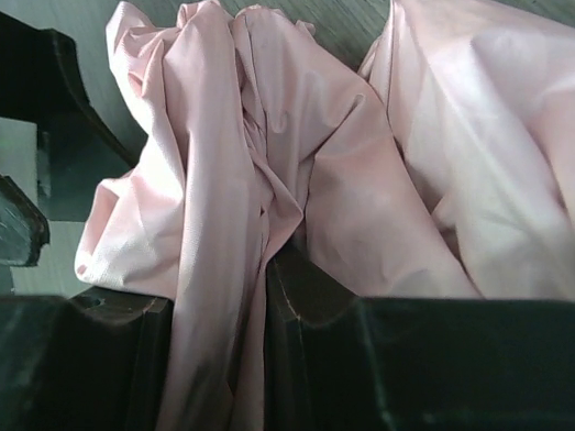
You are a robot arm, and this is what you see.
From the fingertips, the distance to the pale pink fabric at [269, 134] comes to 5.1 cm.
